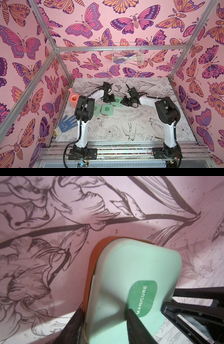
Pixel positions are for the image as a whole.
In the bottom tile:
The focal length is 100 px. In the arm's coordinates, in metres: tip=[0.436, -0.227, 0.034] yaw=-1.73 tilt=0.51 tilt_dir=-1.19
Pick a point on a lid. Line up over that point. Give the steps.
Lid: at (133, 268)
Where the gripper would land: (105, 314)
Offset right in the picture ≈ 0.021 m
Offset up in the picture ≈ 0.045 m
Picture right, in the arm's axes = (cos(yaw), sin(yaw)) = (cos(-1.73), sin(-1.73)) = (-0.159, -0.987)
Picture up, in the arm's axes = (-sin(yaw), cos(yaw)) = (0.987, -0.159)
Move = offset right × picture right + offset up × picture up = 0.021 × (-0.159, -0.987) + 0.045 × (0.987, -0.159) = (0.041, -0.028) m
New position = tip + move = (0.436, -0.227) + (0.041, -0.028) = (0.477, -0.255) m
Length of the move = √(0.041² + (-0.028)²) = 0.050 m
Lined up to begin with (within 0.02 m)? 0.050 ≥ 0.02, so no
